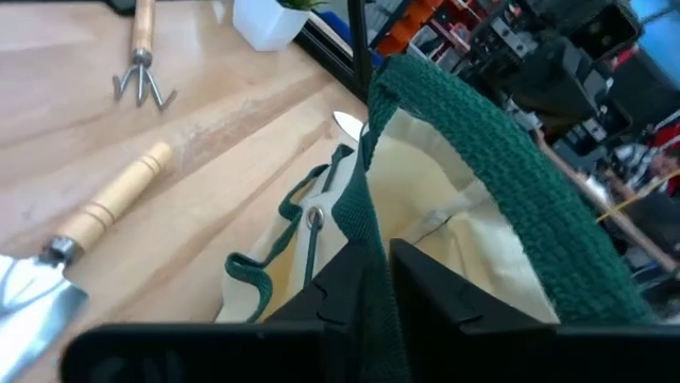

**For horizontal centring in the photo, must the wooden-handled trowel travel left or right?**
Right.

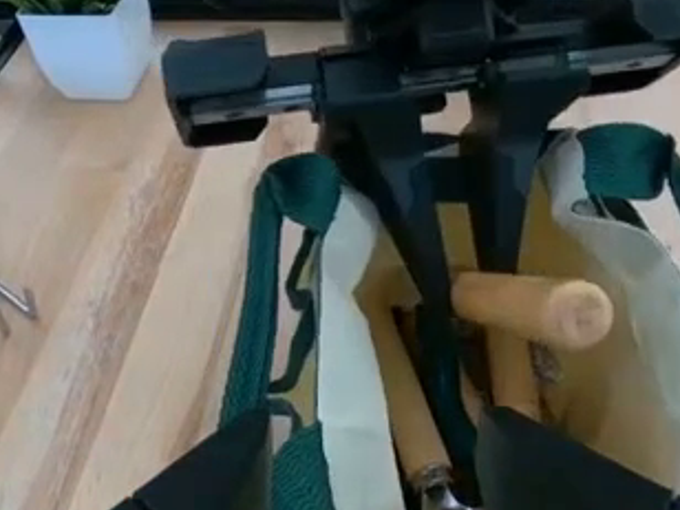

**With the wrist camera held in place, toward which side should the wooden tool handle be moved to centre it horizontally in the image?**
Left.

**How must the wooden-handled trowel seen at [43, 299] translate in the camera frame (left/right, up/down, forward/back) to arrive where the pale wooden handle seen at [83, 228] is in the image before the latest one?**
Right by 0.4 cm; up by 3.1 cm; forward by 1.9 cm.

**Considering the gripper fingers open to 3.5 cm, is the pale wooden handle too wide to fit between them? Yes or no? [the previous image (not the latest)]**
No.

